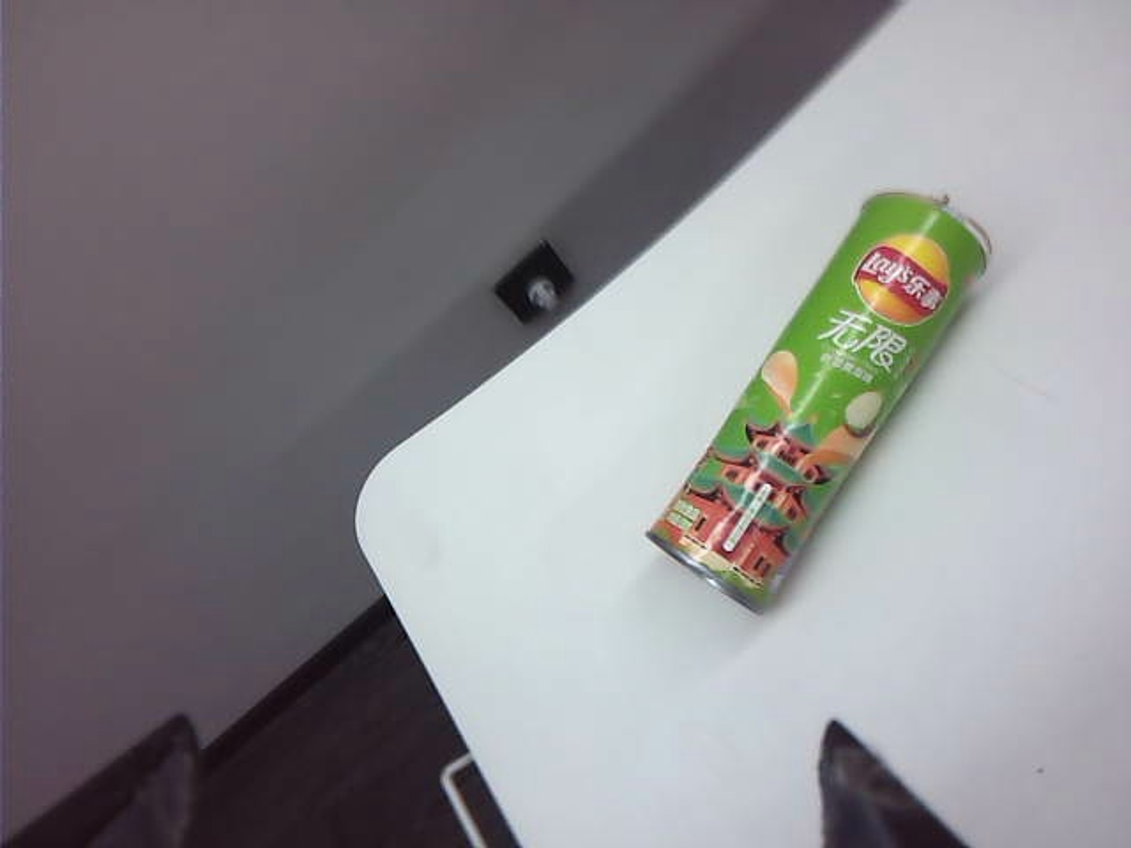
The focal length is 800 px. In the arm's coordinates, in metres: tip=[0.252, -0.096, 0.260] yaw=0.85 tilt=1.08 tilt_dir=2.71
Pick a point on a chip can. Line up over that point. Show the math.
Chip can: pixel (857, 340)
Spot straight below the gripper: (903, 843)
Error right in the image ≈ 0.025 m, ignoring height (the point only appears left of the landing spot because of the viewpoint)
Error up in the image ≈ 0.202 m
Image right, in the arm's axes = (cos(yaw), sin(yaw)) = (cos(0.85), sin(0.85)) = (0.660, 0.751)
Image up, in the arm's axes = (-sin(yaw), cos(yaw)) = (-0.751, 0.660)
Move = error right × image right + error up × image up = 0.025 × (0.660, 0.751) + 0.202 × (-0.751, 0.660) = (-0.135, 0.152) m
Target = tip + move = (0.252, -0.096) + (-0.135, 0.152) = (0.117, 0.056) m
Length of the move = √((-0.135)² + 0.152²) = 0.203 m
Already lined up (within 0.02 m)? 0.203 ≥ 0.02, so no
